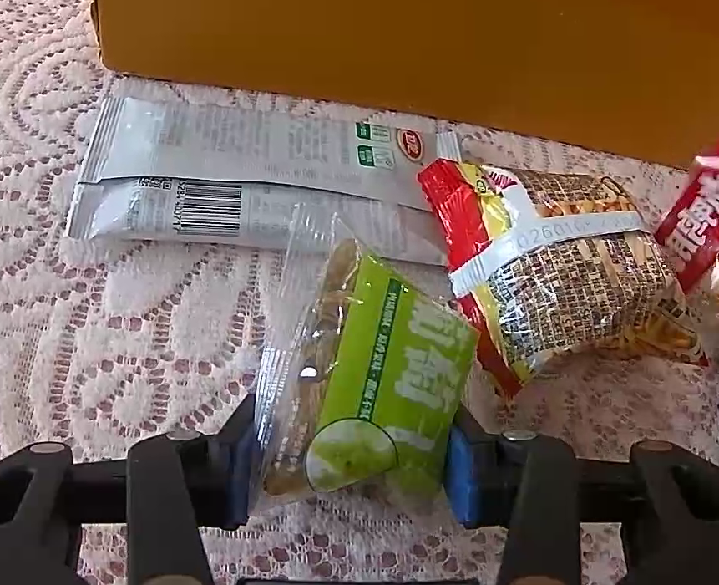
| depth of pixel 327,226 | 19.4cm |
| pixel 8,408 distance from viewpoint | 15.1cm |
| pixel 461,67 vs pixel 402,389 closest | pixel 402,389 |
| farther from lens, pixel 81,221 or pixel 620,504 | pixel 81,221 |
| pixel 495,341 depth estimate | 16.6cm |
